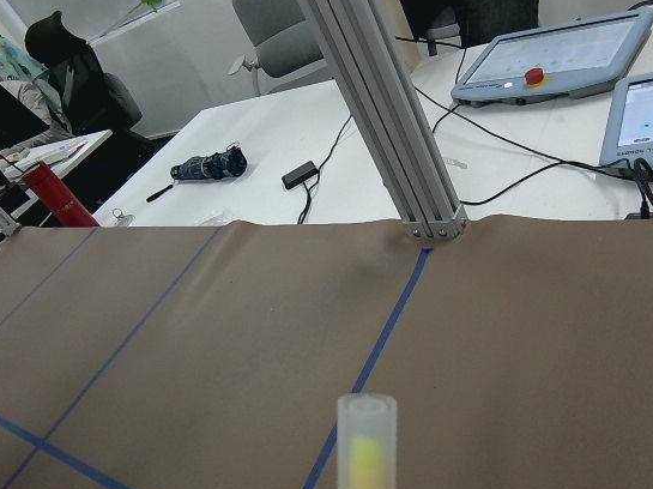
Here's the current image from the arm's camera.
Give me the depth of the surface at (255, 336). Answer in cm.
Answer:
64.9 cm
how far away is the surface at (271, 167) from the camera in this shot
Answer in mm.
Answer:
1243 mm
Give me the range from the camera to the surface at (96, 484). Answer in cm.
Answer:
58.4 cm
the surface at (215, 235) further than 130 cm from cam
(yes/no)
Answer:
no
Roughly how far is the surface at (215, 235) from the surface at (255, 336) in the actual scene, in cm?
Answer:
28.4 cm
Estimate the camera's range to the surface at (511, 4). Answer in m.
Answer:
1.271 m
